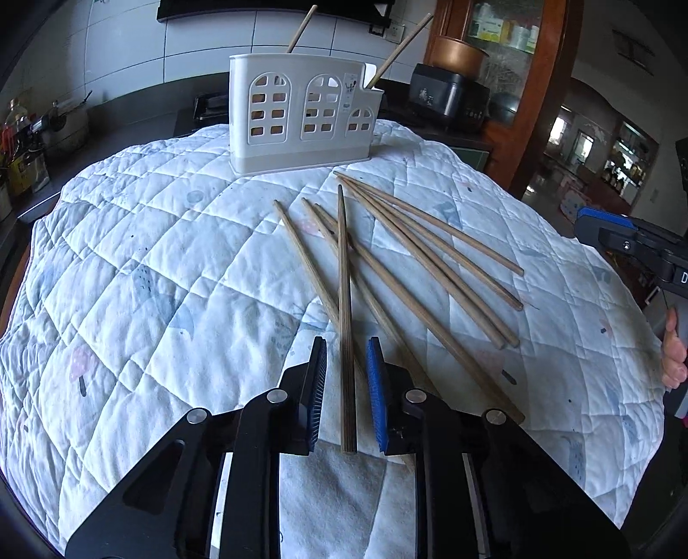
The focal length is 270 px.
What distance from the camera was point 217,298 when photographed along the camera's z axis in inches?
6.11

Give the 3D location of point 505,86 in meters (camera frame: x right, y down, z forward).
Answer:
(0.691, -0.839, 0.776)

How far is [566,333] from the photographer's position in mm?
181

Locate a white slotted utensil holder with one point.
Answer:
(301, 116)

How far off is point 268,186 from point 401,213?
0.141 metres

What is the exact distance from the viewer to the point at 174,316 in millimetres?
139

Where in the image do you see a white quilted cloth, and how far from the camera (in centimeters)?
(142, 274), 15.6 centimeters

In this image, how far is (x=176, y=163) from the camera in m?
0.287

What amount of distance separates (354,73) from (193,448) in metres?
0.343

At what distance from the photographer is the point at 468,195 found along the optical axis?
337 mm

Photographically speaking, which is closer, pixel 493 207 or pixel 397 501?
pixel 397 501

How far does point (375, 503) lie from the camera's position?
0.089m

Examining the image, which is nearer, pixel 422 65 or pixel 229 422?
pixel 229 422

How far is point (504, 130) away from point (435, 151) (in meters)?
0.716

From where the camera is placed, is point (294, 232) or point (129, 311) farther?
point (294, 232)

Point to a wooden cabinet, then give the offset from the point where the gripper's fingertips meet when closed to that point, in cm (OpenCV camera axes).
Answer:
(512, 86), offset (71.0, -86.1, 61.4)

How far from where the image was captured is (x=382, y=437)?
0.066 m

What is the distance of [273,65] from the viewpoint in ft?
0.636

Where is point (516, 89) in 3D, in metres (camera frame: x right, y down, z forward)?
(0.721, -0.805, 0.739)

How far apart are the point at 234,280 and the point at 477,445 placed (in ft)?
0.539
